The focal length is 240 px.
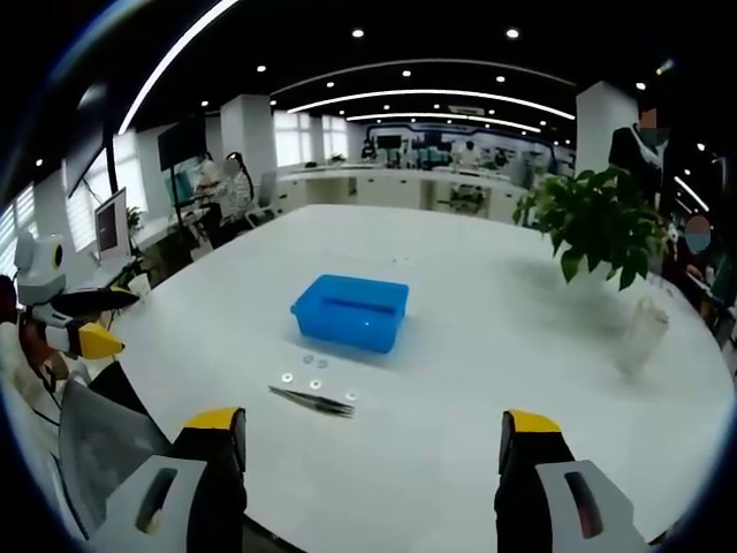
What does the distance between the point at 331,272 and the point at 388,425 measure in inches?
15.58

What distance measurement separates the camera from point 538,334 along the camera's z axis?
36.1 centimetres

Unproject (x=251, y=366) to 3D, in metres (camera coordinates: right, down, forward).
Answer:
(-0.183, 0.109, 0.329)

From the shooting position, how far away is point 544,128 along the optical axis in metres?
3.316

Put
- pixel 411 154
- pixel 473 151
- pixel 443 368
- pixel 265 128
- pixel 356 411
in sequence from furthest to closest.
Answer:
pixel 411 154
pixel 473 151
pixel 265 128
pixel 443 368
pixel 356 411

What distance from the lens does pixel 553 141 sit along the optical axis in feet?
11.045

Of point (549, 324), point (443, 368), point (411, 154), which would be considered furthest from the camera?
point (411, 154)

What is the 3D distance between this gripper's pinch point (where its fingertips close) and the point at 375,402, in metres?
0.173

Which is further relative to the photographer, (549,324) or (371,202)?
(371,202)

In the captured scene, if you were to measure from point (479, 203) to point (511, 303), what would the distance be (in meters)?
3.992

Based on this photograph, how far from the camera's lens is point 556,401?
0.245m

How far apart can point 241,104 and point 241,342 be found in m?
4.141

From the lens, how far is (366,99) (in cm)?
419.9

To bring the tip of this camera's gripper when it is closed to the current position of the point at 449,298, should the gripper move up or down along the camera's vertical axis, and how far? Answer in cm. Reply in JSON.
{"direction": "up", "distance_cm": 5.4}

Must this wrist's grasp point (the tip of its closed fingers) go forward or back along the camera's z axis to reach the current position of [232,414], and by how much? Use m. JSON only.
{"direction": "back", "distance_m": 0.042}

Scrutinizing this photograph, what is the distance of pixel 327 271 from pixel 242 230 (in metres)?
2.033

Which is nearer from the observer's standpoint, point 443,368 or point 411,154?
point 443,368

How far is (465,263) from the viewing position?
0.596 m

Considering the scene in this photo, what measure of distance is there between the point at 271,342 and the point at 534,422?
0.380 meters

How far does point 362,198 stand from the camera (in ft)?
8.962

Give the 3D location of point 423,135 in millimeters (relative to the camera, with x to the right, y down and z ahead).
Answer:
(1121, -3476, 4397)

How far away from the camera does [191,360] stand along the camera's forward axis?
0.330 meters

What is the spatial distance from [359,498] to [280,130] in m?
5.671

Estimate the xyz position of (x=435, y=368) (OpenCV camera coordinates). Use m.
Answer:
(0.090, 0.103, 0.325)

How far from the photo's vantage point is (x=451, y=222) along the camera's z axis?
35.13 inches

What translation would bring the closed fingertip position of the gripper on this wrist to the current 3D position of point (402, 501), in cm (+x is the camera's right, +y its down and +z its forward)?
(2.6, 14.2, 5.0)

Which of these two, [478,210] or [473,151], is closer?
[478,210]
